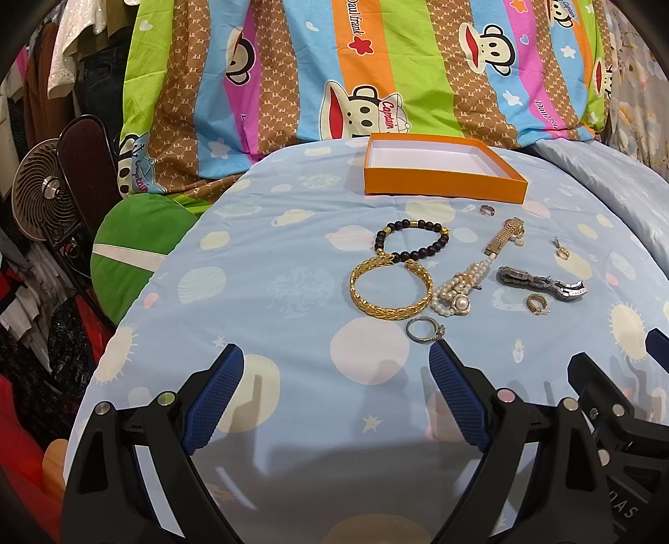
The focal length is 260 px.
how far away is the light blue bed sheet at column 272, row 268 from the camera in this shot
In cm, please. 21.2 cm
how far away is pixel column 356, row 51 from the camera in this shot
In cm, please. 46.7 cm
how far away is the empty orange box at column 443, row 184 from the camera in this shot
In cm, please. 26.6 cm
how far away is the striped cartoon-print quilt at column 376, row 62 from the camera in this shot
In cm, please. 48.1 cm
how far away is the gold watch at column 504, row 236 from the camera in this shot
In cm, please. 20.7 cm
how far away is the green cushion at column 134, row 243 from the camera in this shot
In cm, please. 38.2 cm
